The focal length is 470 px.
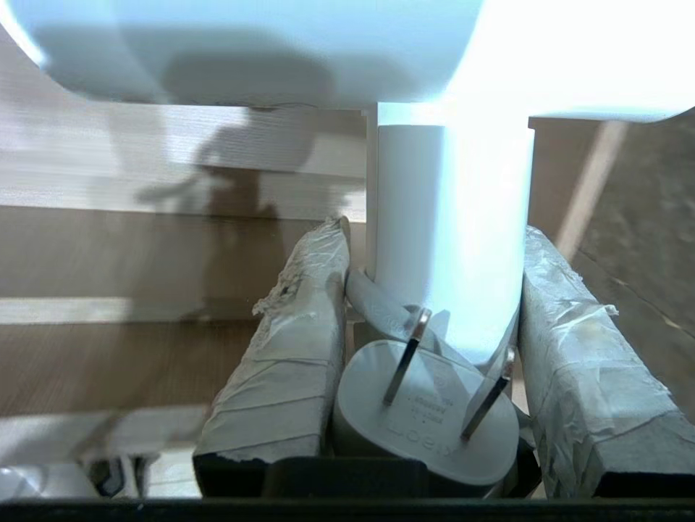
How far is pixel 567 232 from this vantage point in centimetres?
34.8

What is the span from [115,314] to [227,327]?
6.7 cm

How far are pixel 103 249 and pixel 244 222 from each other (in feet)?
0.361

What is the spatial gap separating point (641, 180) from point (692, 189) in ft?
0.173

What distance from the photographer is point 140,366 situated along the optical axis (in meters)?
0.275

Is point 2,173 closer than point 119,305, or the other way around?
point 119,305

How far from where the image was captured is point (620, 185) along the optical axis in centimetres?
42.1

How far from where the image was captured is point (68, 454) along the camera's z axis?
9.61 inches

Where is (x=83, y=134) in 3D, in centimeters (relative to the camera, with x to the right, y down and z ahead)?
(-19.9, -9.6, 37.1)

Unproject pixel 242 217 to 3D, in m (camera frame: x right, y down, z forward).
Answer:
(-0.089, -0.038, 0.414)

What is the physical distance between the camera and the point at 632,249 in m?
0.403

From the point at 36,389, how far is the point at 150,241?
13.7cm

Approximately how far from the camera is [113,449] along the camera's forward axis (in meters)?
0.249

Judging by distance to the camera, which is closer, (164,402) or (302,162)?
(164,402)

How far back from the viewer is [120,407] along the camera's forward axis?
0.251 m

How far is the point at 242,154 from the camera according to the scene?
1.285 ft
